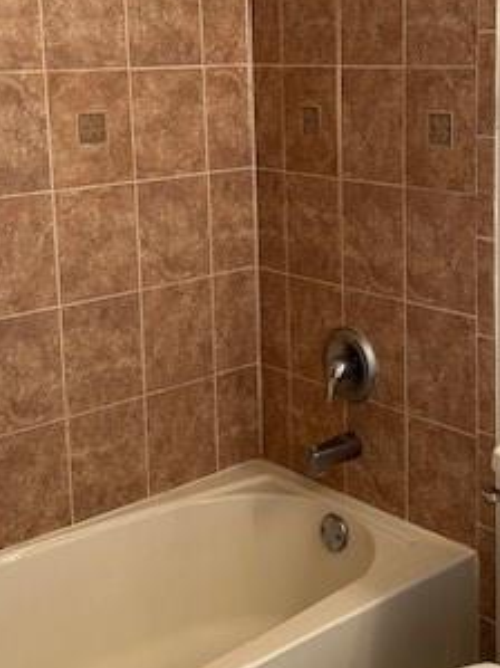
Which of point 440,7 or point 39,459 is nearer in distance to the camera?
point 440,7

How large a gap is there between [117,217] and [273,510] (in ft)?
2.65

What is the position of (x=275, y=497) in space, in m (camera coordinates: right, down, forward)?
(0.07, 0.39, 2.64)

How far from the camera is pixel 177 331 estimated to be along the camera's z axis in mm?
2594

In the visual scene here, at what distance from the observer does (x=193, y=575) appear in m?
2.63

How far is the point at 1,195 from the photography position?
225cm

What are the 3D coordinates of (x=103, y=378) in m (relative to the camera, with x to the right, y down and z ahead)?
(-0.33, 0.10, 2.50)

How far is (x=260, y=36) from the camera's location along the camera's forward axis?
2.53 meters

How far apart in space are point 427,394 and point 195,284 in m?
0.65

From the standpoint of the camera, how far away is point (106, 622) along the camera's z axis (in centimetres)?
252

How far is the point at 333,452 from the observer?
96.0 inches

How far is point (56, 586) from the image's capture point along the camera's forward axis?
2.46 metres

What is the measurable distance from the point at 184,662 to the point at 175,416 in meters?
0.56

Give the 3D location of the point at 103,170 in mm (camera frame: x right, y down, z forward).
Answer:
(-328, -368, 2384)

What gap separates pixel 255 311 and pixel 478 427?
76cm

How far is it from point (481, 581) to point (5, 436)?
3.50 feet

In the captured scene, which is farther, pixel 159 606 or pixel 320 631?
pixel 159 606

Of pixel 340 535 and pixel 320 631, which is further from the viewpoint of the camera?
pixel 340 535

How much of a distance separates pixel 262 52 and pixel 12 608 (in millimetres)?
1386

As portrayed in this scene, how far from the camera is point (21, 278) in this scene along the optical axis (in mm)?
2321

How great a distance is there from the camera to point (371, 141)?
227 centimetres
